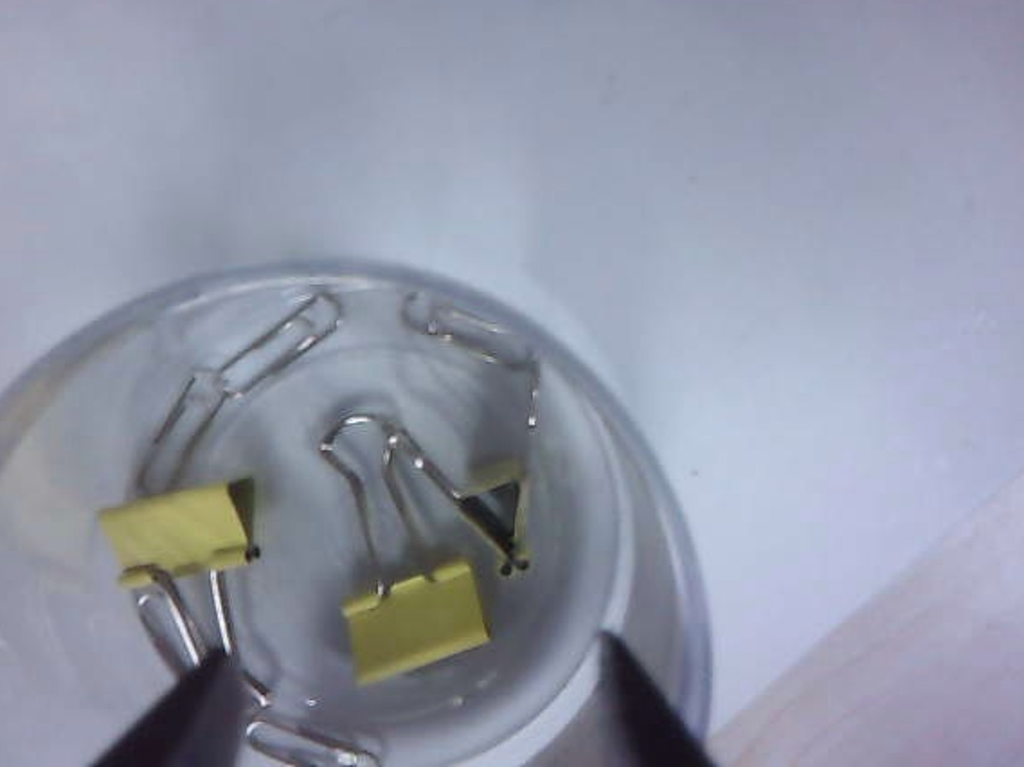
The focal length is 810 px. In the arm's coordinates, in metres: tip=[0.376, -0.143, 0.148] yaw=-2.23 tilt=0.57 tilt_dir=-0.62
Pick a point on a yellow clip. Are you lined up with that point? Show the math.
Yellow clip: pixel (188, 532)
Where the gripper would land: (458, 549)
Offset right in the image ≈ -0.049 m
Offset up in the image ≈ 0.004 m
Image right, in the arm's axes = (cos(yaw), sin(yaw)) = (cos(-2.23), sin(-2.23)) = (-0.612, -0.790)
Image up, in the arm's axes = (-sin(yaw), cos(yaw)) = (0.790, -0.612)
Move = offset right · image right + offset up · image up = -0.049 · (-0.612, -0.790) + 0.004 · (0.790, -0.612) = (0.033, 0.036) m
Goal = tip + move = (0.376, -0.143) + (0.033, 0.036) = (0.409, -0.107) m
Length of the move = √(0.033² + 0.036²) = 0.049 m
Lined up (within 0.02 m)? 0.049 ≥ 0.02, so no
